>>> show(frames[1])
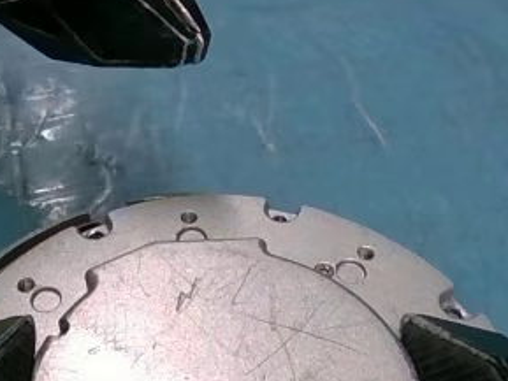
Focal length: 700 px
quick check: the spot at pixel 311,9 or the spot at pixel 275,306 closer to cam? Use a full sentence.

From the camera's viewpoint, the closer of the spot at pixel 311,9 and the spot at pixel 275,306 is the spot at pixel 275,306.

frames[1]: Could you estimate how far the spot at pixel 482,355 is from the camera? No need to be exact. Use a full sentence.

The depth of the spot at pixel 482,355 is 9 cm.

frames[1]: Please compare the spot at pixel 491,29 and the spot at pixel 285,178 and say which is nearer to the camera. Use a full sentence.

Out of the spot at pixel 491,29 and the spot at pixel 285,178, closest to the camera is the spot at pixel 285,178.

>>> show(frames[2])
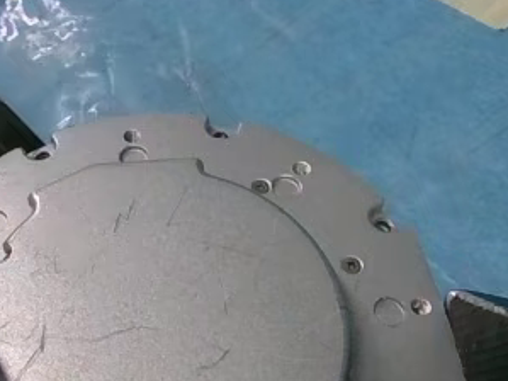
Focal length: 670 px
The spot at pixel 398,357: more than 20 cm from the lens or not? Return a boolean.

False

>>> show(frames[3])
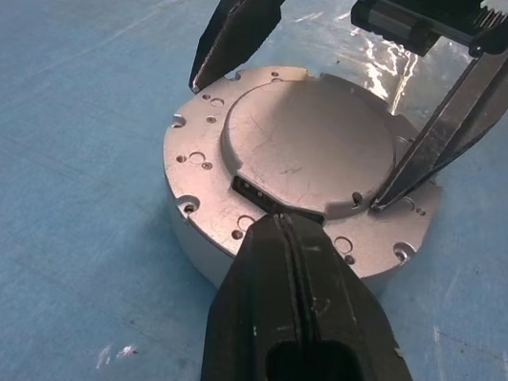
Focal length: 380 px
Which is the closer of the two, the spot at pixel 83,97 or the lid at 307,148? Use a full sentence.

Of the spot at pixel 83,97 and the lid at 307,148, the shallower in depth is the lid at 307,148.

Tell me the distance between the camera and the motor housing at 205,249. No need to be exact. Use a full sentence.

In camera coordinates, the motor housing at 205,249 has a depth of 11 cm.

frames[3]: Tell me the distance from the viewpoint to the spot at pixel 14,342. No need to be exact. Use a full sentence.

The camera depth at the spot at pixel 14,342 is 11 cm.

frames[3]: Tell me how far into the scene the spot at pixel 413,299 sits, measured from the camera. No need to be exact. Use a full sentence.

From where the picture was taken, the spot at pixel 413,299 is about 14 cm away.

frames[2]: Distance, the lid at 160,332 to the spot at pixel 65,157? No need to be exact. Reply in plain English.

Straight-line distance, the lid at 160,332 to the spot at pixel 65,157: 4 cm.

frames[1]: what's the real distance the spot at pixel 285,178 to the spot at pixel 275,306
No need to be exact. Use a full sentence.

Going straight from the spot at pixel 285,178 to the spot at pixel 275,306 covers 10 cm.

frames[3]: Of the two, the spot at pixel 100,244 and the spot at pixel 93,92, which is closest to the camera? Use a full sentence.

Looking at the spot at pixel 100,244 and the spot at pixel 93,92, the camera sits closer to the spot at pixel 100,244.

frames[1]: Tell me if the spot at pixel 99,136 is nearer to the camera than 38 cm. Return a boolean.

True

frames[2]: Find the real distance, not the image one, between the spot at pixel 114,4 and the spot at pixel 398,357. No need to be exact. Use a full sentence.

The direct distance between the spot at pixel 114,4 and the spot at pixel 398,357 works out to 20 cm.

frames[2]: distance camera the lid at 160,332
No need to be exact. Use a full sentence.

The lid at 160,332 appears at a camera distance of 9 cm.

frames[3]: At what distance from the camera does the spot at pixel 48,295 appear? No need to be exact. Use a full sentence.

The distance between the camera and the spot at pixel 48,295 comes out to 12 cm.

